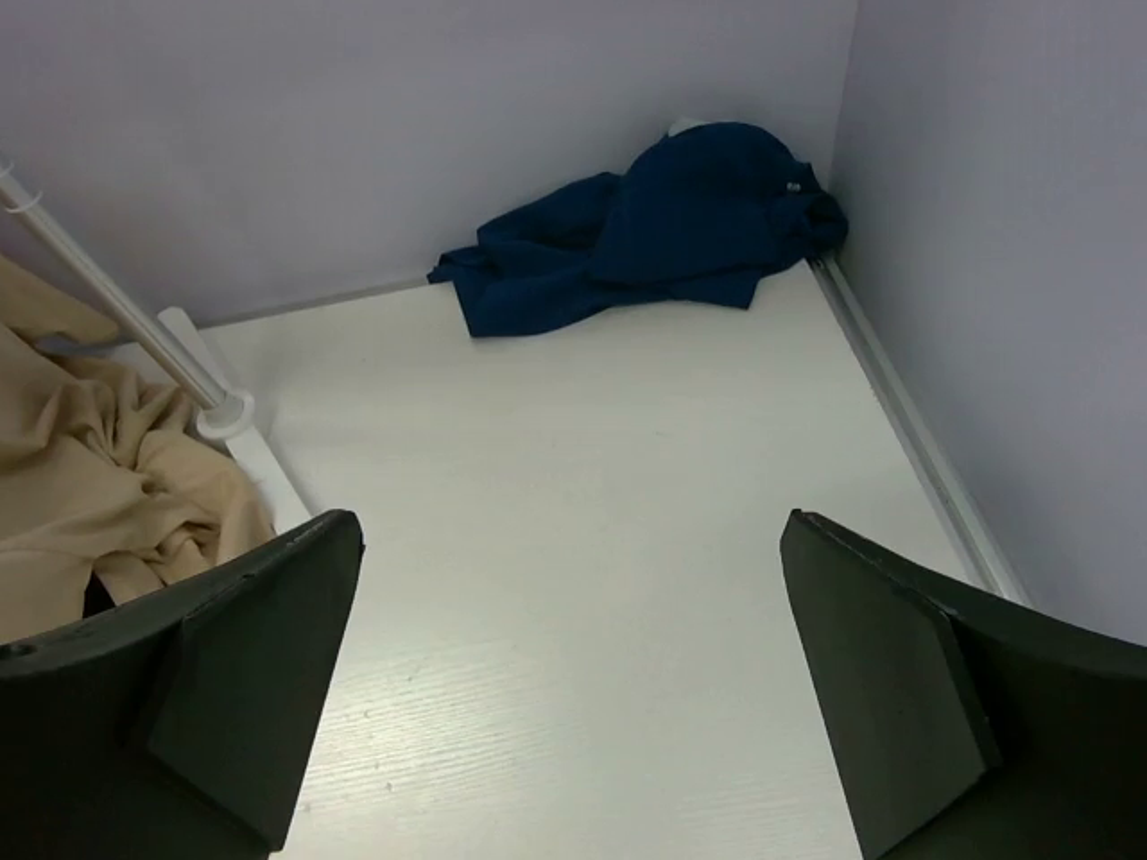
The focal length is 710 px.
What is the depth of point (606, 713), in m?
0.453
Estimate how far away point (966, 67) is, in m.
0.462
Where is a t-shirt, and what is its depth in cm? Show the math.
Position in the image: (646, 223)
Opposite edges: (472, 334), (812, 170)
Span in the image = √((812 − 472)² + (334 − 170)²) = 377 px
Real span ≈ 37.1 cm
Distance from the camera = focal length × real span / span in the image = 710 × 37.1 / 377 = 69.9 cm
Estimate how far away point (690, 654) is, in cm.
46.8
